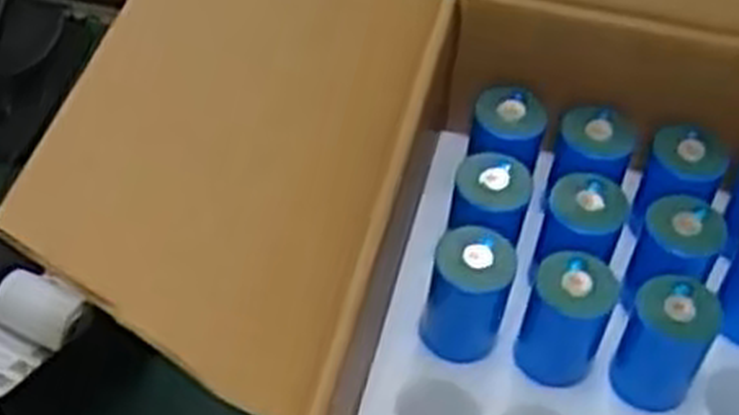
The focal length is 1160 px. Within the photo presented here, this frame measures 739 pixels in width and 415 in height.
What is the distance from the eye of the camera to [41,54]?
2.653ft

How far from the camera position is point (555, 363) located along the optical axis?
1.844 feet

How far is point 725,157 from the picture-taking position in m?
0.592

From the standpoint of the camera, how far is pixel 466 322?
579mm

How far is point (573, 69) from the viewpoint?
0.605 metres

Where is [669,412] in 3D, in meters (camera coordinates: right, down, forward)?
(0.140, 0.095, 0.559)

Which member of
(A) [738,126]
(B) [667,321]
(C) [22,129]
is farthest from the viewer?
(C) [22,129]

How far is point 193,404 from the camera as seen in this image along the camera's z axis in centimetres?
73.3

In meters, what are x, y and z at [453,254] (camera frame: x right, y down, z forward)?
(0.038, 0.021, 0.530)

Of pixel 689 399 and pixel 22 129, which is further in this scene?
pixel 22 129

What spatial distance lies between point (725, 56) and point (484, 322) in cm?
17.9

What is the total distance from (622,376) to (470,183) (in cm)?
11.4

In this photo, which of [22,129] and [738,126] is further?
[22,129]

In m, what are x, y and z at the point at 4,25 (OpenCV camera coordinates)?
(-0.261, -0.130, 0.811)

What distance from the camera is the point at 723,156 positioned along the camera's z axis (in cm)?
59.3

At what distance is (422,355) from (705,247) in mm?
143

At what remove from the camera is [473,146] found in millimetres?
578

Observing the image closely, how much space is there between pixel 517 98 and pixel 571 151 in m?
0.038

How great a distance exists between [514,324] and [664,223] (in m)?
0.087

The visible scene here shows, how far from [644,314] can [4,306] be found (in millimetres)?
383

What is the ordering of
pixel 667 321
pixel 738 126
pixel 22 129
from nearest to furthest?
pixel 667 321
pixel 738 126
pixel 22 129

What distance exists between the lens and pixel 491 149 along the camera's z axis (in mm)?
577
